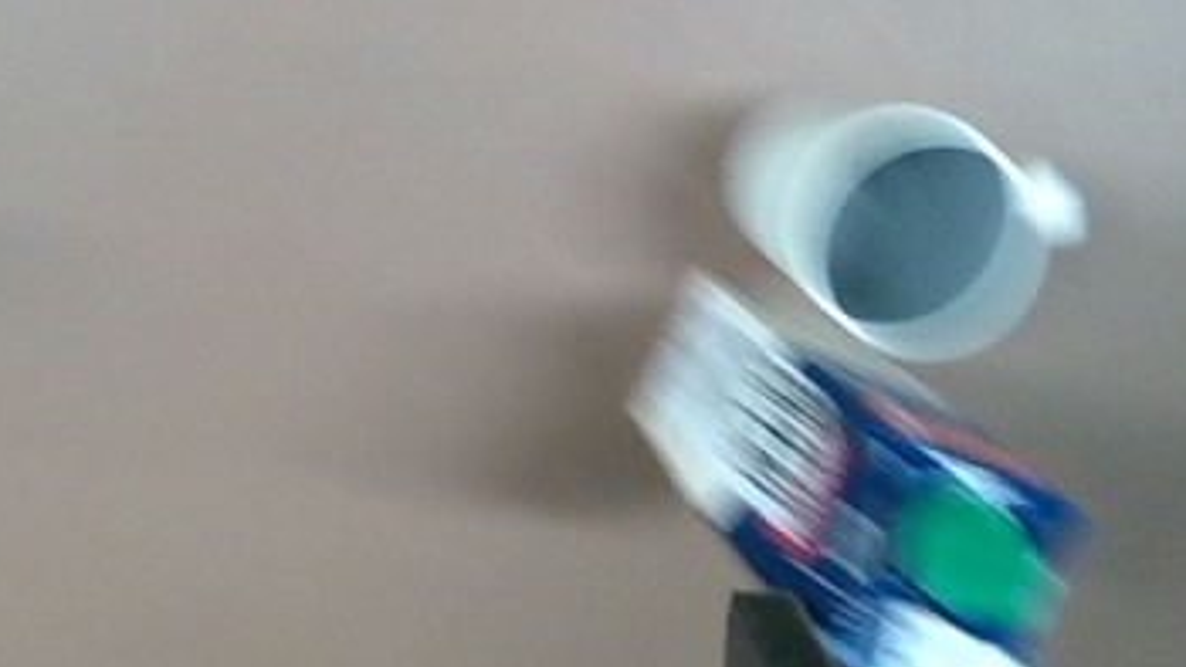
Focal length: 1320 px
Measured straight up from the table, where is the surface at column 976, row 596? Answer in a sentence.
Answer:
It's 223mm up.
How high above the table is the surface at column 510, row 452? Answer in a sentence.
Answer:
It's 0mm up.
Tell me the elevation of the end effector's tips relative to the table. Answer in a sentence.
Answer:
The drop is 385mm.
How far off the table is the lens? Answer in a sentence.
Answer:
It's 539mm up.
